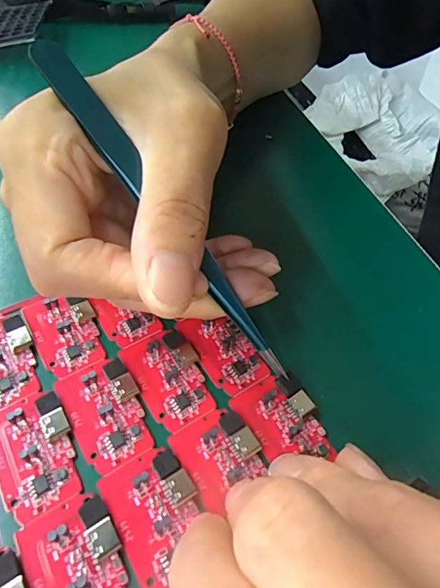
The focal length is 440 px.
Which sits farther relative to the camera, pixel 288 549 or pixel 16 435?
pixel 16 435

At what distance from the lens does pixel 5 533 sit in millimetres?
122

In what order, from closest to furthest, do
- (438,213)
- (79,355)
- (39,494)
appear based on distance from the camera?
(39,494) → (79,355) → (438,213)

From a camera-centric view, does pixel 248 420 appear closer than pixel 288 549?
No

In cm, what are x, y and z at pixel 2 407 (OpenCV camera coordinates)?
(-6.8, 3.5, 14.3)

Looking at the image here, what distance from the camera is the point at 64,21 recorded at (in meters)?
0.36

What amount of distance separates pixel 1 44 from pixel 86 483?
0.29m

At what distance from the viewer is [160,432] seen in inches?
5.50

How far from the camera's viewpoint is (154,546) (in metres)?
0.12

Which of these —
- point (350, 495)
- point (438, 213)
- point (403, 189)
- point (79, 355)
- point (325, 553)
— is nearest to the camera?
point (325, 553)

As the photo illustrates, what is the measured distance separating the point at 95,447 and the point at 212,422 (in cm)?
3.6

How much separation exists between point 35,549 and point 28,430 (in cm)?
3.3

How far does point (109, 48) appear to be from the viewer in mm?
362

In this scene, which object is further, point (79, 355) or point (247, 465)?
point (79, 355)

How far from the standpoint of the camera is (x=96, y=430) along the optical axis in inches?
5.49

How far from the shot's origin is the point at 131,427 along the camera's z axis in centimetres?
14.0

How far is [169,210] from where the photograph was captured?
4.71 inches

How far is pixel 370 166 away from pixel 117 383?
0.66m

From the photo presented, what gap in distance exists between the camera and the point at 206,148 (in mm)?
127

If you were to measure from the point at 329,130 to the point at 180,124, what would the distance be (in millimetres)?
813

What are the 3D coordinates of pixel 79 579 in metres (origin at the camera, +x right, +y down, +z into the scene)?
(-0.034, 0.070, 0.116)

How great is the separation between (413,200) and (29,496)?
0.72 metres

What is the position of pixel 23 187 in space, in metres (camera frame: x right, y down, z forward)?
(-0.053, -0.029, 0.119)
